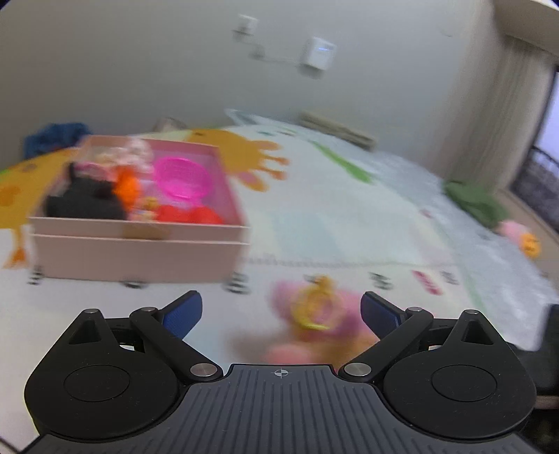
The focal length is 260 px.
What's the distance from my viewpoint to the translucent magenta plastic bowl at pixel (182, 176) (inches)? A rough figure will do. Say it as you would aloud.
Thirteen inches.
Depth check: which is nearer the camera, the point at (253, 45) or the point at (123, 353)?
The point at (123, 353).
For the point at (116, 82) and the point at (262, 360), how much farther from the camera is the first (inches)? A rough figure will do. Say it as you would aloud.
Twenty-five inches.
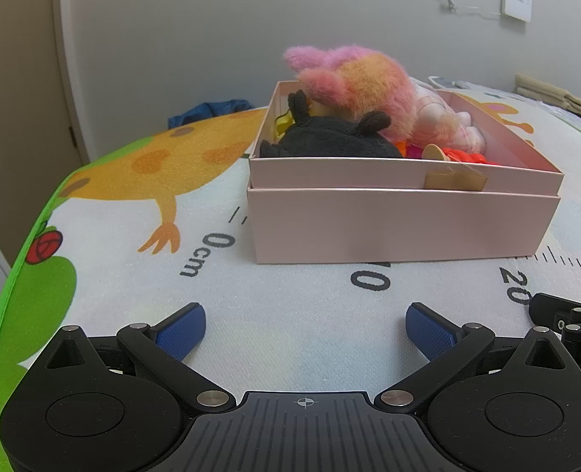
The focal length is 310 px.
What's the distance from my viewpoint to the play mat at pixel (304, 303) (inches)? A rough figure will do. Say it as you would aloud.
Six inches.
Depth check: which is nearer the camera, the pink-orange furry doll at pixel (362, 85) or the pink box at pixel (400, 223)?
The pink box.
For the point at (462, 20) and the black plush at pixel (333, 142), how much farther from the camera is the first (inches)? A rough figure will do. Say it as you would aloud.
Twenty-five inches.
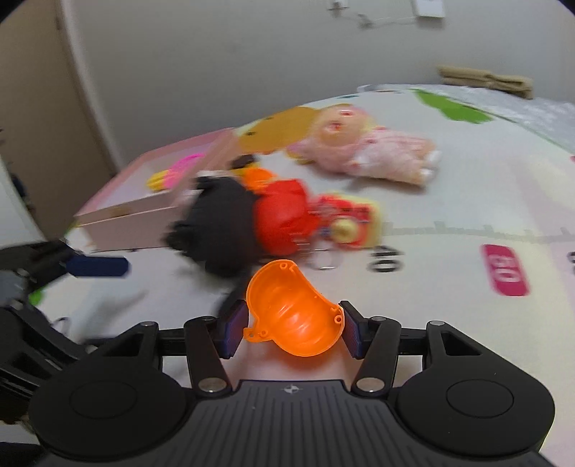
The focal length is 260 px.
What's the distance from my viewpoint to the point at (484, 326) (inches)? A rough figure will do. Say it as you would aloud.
Five inches.
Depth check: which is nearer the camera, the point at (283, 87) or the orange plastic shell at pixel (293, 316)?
The orange plastic shell at pixel (293, 316).
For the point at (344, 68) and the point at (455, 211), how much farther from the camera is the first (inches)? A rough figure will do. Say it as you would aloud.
Thirty inches.
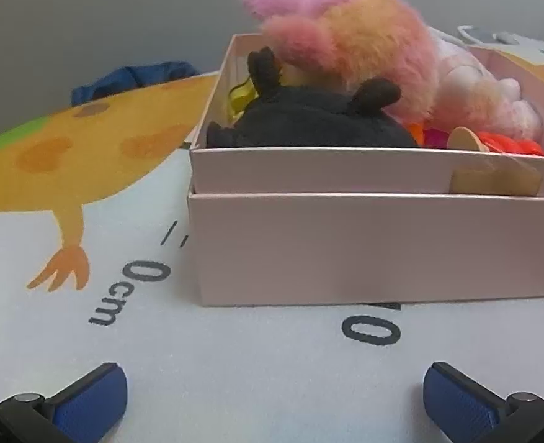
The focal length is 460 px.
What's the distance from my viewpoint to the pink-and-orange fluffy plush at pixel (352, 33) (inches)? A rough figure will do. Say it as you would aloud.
Seven inches.
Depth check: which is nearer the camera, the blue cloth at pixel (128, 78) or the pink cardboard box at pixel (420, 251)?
The pink cardboard box.
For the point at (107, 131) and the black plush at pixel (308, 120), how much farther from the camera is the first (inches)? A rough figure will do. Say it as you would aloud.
Six inches.
